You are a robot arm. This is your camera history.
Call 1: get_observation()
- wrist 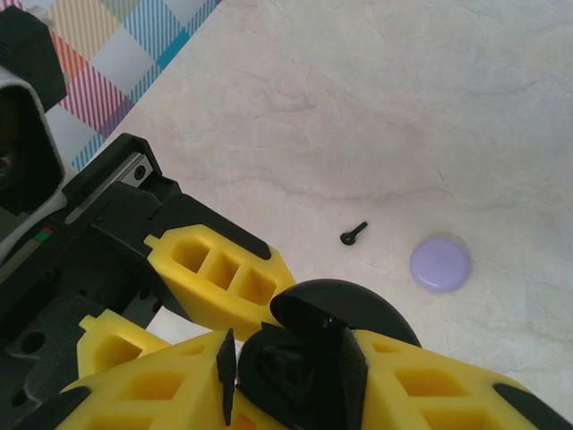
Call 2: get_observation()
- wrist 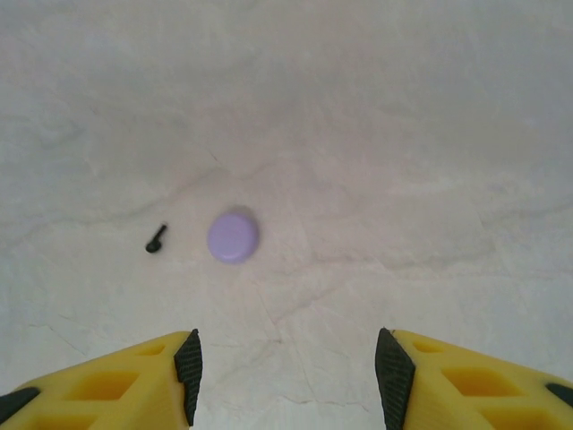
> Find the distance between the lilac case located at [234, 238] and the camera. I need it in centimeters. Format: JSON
{"answer_cm": 33.5}
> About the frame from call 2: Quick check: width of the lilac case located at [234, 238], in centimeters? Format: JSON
{"answer_cm": 4.9}
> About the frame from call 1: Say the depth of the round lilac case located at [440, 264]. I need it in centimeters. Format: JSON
{"answer_cm": 31.1}
